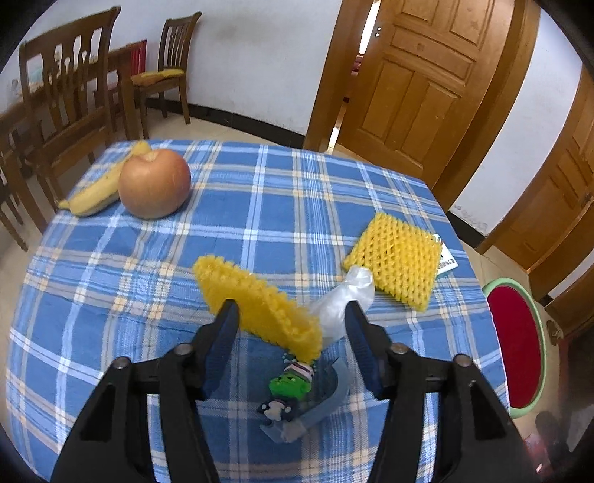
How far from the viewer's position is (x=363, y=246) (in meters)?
0.20

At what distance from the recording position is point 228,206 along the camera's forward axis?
0.22 metres

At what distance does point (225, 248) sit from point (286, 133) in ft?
4.41

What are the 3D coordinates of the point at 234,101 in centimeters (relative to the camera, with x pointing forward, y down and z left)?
(129.8, -98.4, 40.6)

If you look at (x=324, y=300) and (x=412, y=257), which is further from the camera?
(x=412, y=257)

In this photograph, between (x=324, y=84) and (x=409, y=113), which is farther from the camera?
(x=409, y=113)

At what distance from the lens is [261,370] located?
0.14 metres

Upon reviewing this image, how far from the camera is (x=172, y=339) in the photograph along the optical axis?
13.4 cm

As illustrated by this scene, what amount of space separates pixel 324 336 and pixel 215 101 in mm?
1738

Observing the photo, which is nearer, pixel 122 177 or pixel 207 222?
pixel 122 177

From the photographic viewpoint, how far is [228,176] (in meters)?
0.25

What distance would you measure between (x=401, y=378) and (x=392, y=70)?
157.7 cm

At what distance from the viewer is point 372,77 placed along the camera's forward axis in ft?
3.66

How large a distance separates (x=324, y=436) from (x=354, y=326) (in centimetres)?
9.2

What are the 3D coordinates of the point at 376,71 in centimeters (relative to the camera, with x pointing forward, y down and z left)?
(107.1, -110.5, -52.0)

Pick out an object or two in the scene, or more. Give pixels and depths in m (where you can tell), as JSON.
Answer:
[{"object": "counter", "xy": [259, 207], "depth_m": 0.231}, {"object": "red bin", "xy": [513, 343]}, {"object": "folded yellow foam net", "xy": [256, 303]}]

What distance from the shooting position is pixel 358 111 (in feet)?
4.35

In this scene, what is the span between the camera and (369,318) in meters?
0.18
